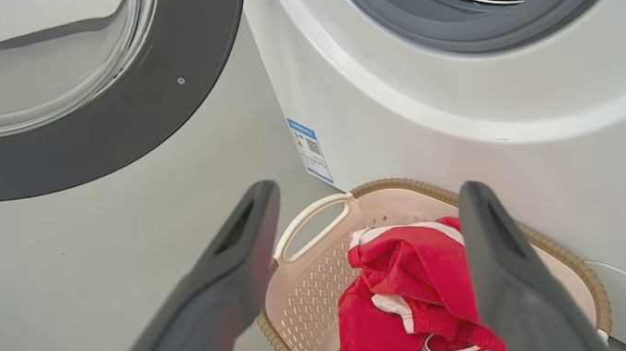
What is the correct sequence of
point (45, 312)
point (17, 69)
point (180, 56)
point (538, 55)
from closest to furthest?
point (538, 55)
point (17, 69)
point (180, 56)
point (45, 312)

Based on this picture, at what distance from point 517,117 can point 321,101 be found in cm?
27.3

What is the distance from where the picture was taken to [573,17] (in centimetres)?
29.8

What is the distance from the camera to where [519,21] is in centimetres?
32.6

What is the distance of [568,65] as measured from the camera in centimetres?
32.0

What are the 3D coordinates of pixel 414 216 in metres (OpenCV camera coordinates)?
(0.118, 0.048, 0.534)

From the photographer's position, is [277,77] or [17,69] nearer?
[17,69]

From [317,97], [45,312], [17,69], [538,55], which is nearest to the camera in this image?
[538,55]

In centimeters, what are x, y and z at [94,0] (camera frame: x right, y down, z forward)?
(-20.4, -16.4, 43.4)

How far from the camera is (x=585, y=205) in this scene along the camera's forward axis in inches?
14.22

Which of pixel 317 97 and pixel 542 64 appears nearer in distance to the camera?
pixel 542 64

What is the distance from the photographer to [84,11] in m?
0.436

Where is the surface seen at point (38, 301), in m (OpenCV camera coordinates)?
(-0.448, 0.205, 0.785)

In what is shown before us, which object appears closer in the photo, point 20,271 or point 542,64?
point 542,64

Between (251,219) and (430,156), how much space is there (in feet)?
1.350

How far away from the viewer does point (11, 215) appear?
1.003 meters

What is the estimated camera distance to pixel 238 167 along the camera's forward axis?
915mm

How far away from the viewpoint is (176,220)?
0.839 metres

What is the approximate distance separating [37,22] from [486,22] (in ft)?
1.288

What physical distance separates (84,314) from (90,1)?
498mm

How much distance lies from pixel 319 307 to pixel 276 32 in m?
0.336

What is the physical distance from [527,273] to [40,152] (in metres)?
0.521

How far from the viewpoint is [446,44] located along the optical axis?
39.7 cm
